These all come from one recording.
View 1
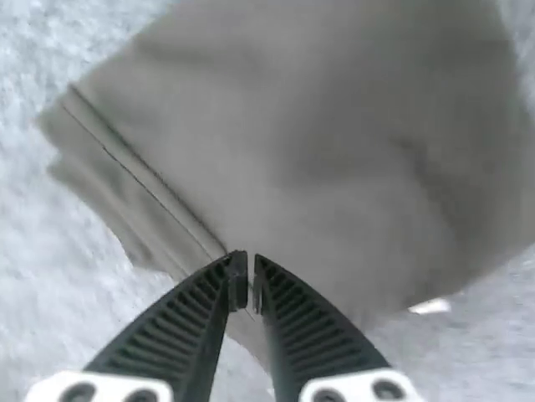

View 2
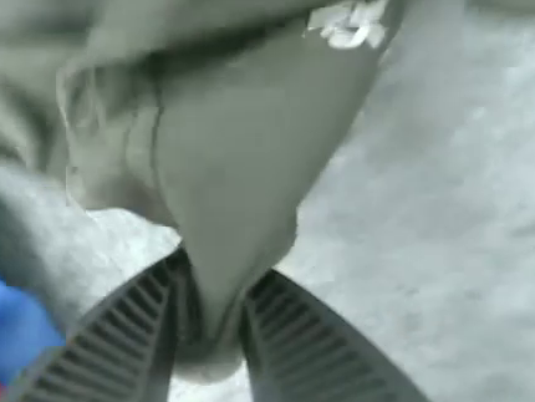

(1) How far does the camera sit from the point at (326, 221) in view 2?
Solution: 19 cm
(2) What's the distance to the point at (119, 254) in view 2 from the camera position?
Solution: 20 cm
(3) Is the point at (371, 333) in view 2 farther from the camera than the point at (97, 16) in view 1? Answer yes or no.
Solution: yes
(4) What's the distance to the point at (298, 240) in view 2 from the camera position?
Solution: 20 cm
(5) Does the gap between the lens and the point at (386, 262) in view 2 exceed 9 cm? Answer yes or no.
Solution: yes
